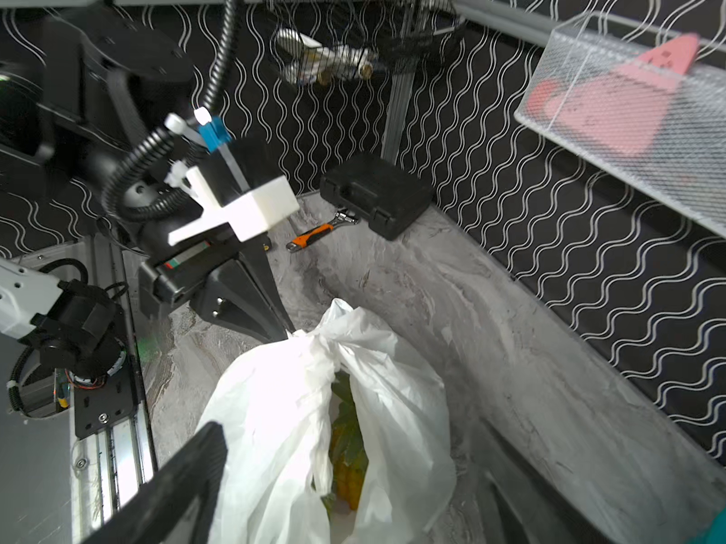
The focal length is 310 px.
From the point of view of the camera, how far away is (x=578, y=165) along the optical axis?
55.5 cm

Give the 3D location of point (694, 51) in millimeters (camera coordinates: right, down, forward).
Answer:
(370, -230, 353)

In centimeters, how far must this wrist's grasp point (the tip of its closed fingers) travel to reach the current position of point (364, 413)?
10.5

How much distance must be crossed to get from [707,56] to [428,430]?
1.806 feet

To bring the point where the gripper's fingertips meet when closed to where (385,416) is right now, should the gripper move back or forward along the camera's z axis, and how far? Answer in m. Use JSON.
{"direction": "forward", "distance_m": 0.097}

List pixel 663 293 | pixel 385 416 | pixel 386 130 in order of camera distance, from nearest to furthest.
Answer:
pixel 385 416
pixel 663 293
pixel 386 130

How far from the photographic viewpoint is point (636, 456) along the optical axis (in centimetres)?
49.3

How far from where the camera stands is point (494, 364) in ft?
1.815

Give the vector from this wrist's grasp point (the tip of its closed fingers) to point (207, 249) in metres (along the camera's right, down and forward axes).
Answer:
(-0.101, -0.063, 0.103)

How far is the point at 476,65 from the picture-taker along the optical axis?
25.33 inches

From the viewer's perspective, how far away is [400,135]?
2.922 feet

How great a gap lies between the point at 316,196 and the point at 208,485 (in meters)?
0.745

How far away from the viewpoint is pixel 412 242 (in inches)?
28.37

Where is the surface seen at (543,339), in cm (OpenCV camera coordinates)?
(34.6, 12.0, 60.3)

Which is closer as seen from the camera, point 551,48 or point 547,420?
point 551,48

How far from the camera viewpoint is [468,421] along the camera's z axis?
1.589 ft

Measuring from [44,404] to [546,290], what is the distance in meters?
0.889

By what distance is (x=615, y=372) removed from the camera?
0.583m

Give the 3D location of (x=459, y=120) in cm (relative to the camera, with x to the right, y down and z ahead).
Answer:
(22.4, -33.1, 71.7)

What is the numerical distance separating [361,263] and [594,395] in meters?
0.471

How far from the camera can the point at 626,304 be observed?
0.569 meters

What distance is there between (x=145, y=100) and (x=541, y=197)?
2.173ft

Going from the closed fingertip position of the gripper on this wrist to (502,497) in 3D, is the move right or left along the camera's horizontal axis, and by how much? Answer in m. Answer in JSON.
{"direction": "right", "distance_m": 0.035}

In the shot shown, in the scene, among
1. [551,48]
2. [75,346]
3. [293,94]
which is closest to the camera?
[75,346]

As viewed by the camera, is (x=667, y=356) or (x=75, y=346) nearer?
(x=75, y=346)

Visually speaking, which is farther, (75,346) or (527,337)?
(527,337)

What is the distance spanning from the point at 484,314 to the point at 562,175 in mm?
282
